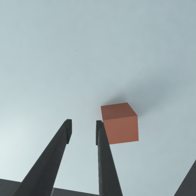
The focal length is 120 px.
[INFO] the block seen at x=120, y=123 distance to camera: 7.8 inches
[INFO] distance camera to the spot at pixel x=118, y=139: 8.1 inches
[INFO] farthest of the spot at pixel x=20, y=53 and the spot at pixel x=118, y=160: the spot at pixel x=118, y=160
